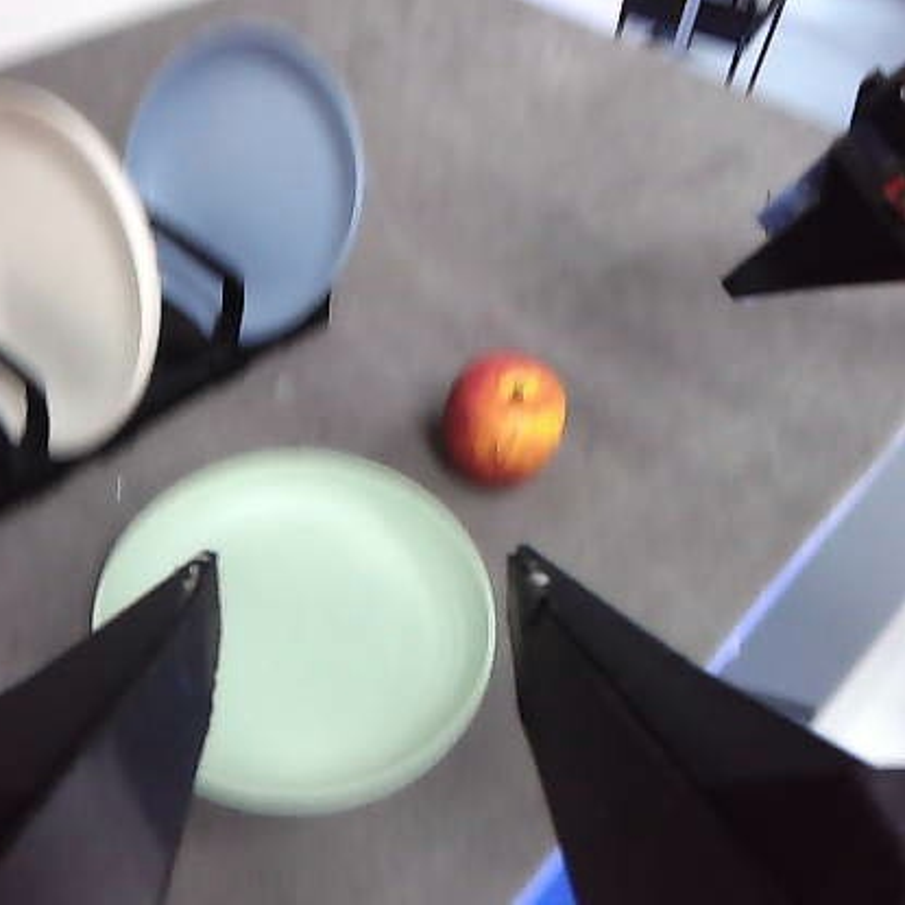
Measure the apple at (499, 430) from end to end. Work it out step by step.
Physical size ~ 8.0 cm
Opposite edges: (480, 482), (528, 356)
Size in pixels = sqrt((528 - 480)**2 + (482 - 356)**2) = 135 px
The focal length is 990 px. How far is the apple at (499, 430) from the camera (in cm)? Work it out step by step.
Depth = focal length * physical size / size in pixels = 990 * 8.0 / 135 = 58.7 cm
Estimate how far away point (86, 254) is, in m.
0.536
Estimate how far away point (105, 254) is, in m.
0.522
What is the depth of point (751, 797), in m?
0.070
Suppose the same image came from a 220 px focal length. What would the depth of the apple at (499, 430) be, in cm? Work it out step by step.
Depth = focal length * physical size / size in pixels = 220 * 8.0 / 135 = 13.0 cm
